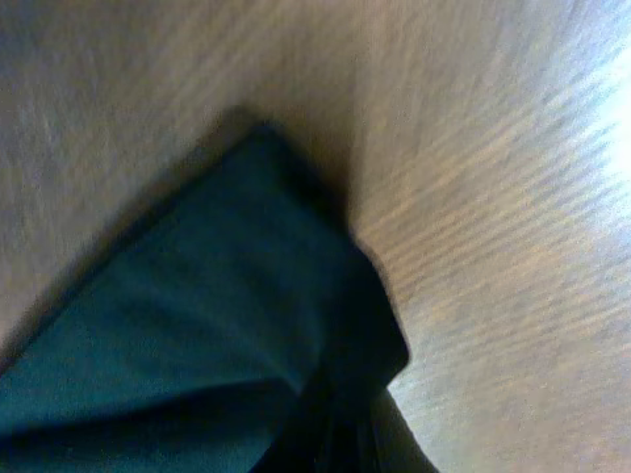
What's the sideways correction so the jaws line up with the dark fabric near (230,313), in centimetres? 2.8 cm to the left
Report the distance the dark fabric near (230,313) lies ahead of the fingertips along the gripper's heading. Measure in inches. 0.7 in
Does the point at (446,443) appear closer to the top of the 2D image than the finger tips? no
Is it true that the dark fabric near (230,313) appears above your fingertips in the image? yes
